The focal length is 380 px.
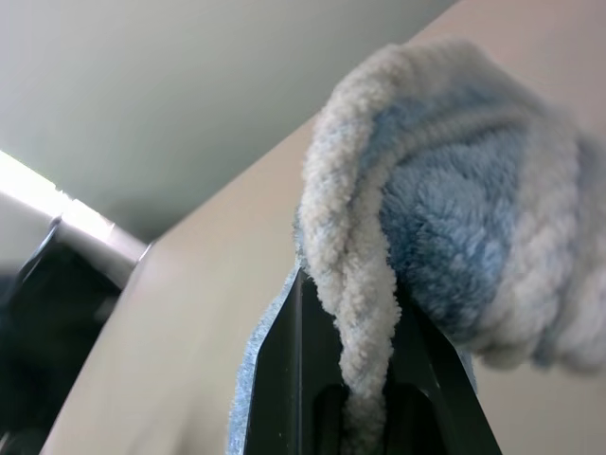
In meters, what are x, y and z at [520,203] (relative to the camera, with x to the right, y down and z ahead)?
(0.039, -0.004, 0.066)

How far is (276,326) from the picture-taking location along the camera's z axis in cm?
6.4

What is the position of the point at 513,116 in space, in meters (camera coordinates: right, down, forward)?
(0.042, -0.022, 0.073)

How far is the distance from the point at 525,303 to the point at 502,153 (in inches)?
1.09

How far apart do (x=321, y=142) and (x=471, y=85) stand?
33mm

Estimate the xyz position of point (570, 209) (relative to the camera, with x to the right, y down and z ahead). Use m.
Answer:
(0.047, -0.003, 0.064)

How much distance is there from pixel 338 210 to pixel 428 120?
27mm

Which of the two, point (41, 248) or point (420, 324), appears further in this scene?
point (41, 248)

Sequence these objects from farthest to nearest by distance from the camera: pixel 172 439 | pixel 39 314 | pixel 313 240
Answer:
pixel 39 314
pixel 172 439
pixel 313 240

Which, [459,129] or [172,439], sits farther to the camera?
[172,439]

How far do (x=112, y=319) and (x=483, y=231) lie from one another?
89.9cm

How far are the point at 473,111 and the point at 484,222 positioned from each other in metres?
0.023

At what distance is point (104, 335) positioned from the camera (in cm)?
79.7

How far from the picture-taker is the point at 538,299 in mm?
62

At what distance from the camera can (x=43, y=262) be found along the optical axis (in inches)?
34.93

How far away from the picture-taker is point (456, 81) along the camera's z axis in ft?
0.235

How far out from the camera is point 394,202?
7.0 cm

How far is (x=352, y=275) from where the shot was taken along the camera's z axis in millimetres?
60

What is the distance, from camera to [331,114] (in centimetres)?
6.6

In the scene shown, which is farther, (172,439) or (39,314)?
(39,314)

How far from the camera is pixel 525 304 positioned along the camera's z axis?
6.3 centimetres

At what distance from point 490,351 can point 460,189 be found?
0.097 ft

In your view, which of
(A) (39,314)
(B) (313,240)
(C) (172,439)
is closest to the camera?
(B) (313,240)
